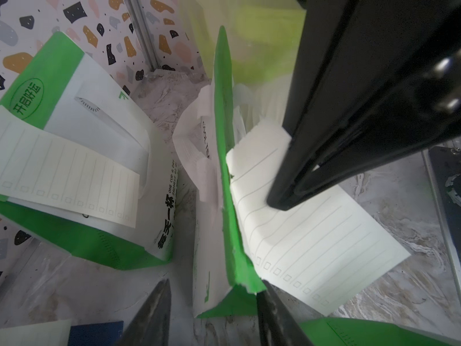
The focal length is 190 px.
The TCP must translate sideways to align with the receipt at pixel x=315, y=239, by 2.3 inches to the right.
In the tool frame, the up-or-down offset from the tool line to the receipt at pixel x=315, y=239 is 0.4 inches up.
